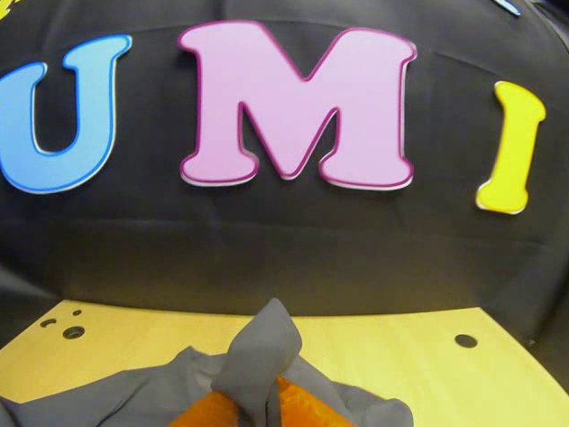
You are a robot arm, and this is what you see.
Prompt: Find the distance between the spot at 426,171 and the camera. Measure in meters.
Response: Around 0.453 meters.

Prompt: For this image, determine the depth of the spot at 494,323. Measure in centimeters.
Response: About 51.5 centimeters from the camera.

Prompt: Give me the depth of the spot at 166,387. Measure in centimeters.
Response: About 33.5 centimeters from the camera.

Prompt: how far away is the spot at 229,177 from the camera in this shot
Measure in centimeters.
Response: About 43.7 centimeters from the camera.

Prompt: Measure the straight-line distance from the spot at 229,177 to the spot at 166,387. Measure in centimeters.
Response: They're about 38.4 centimeters apart.

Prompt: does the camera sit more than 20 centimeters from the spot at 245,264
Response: Yes.

